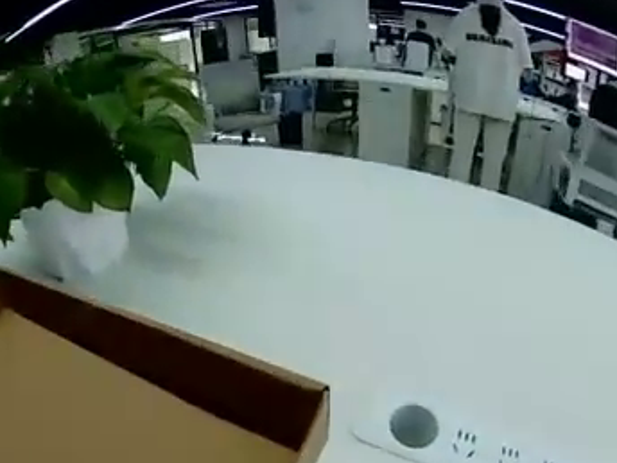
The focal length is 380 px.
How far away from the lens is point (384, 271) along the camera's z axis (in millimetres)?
446

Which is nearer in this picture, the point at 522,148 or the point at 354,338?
the point at 354,338

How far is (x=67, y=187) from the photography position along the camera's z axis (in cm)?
32.4

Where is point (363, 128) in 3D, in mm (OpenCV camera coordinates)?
(446, -849, 2977)

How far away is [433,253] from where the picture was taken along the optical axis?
48.8 centimetres

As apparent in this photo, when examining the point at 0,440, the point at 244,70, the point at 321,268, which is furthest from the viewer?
the point at 244,70

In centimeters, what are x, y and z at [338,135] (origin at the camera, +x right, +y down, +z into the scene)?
(33.4, -106.2, 405.7)

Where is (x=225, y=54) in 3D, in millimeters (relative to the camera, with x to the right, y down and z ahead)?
(-1145, -2804, 5310)

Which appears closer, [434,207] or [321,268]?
[321,268]

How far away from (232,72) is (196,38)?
259.3 centimetres

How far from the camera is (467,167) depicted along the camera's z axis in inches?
94.89

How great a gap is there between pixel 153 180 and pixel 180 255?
0.11 metres

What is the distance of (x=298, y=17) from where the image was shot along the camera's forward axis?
4553mm

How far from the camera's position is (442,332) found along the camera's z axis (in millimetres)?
357

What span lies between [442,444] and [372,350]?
0.365 feet

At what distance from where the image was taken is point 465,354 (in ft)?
1.08

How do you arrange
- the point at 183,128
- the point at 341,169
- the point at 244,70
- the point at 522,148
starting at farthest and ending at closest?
the point at 244,70 → the point at 522,148 → the point at 341,169 → the point at 183,128

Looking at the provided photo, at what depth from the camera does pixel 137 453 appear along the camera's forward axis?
14.1cm

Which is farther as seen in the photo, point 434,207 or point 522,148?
point 522,148

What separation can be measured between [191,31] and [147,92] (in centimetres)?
583.8

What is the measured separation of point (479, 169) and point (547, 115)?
745 millimetres

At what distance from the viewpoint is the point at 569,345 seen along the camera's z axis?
1.122ft

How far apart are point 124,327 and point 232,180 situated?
22.61 inches
